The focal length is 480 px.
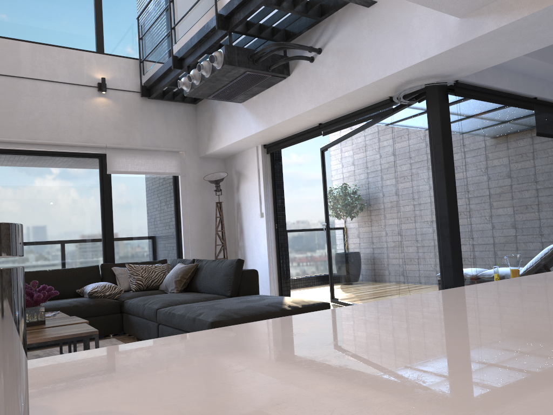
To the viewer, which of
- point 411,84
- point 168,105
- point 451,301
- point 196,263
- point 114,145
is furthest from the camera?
point 168,105

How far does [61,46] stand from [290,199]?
3909cm

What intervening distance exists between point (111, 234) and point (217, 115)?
1994mm

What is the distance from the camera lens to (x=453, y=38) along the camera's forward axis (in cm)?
323

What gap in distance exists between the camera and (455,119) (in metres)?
4.10

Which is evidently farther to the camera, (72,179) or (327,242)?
(327,242)

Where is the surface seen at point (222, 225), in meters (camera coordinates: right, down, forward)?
(-0.74, 0.14, 6.52)

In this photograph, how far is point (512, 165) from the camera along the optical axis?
4.54 meters

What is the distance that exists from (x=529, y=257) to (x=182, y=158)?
4.31 m

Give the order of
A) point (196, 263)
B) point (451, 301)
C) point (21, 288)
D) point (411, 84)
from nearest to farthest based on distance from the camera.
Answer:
point (21, 288), point (451, 301), point (411, 84), point (196, 263)

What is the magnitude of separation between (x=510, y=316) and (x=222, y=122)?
5.67 m

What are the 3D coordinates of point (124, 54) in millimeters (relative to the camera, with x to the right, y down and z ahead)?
(-1978, -2081, 6229)

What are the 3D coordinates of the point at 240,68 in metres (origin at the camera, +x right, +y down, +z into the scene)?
(-0.34, -1.38, 4.50)

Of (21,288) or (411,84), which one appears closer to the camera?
(21,288)

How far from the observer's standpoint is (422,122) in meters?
4.20

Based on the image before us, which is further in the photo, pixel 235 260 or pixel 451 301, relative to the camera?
pixel 235 260

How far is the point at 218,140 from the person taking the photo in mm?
6124

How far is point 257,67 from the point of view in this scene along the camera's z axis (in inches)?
181

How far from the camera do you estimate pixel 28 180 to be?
550 centimetres

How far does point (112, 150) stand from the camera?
5963 millimetres

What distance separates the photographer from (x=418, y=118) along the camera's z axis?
4250 millimetres

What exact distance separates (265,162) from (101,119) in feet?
6.90

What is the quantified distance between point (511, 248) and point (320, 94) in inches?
88.8
